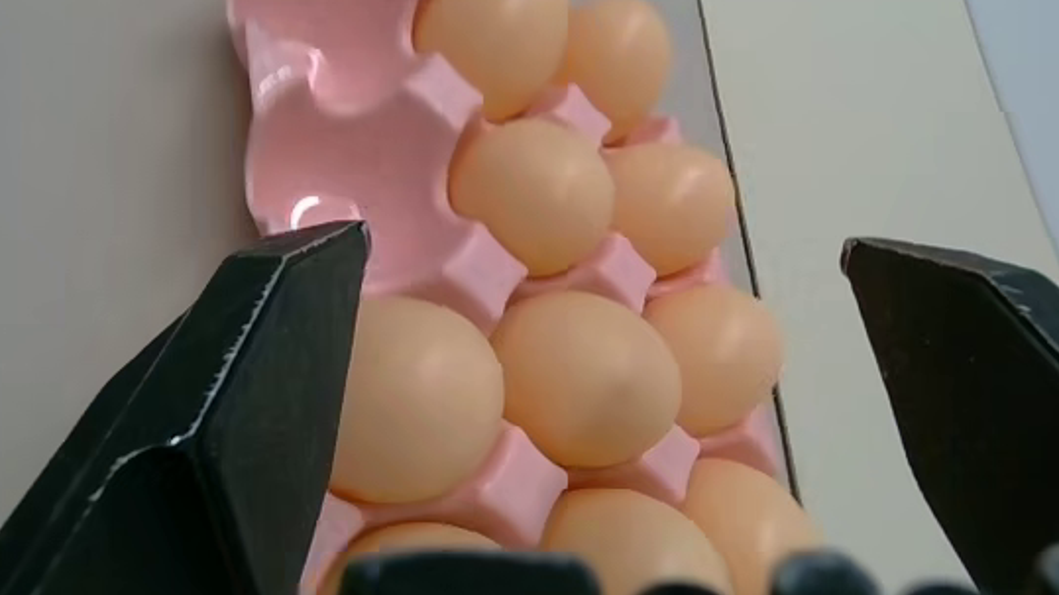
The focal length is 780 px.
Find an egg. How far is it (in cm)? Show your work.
Pixel: (588, 368)
Edges: (572, 291), (606, 467)
Apparent span = sqrt((606 - 572)**2 + (467 - 291)**2) = 179 px
Real span ~ 3.9 cm
Depth = focal length * real span / apparent span = 780 * 3.9 / 179 = 17.0 cm
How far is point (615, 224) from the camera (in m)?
0.211
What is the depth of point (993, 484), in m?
0.073
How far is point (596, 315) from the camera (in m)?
0.173
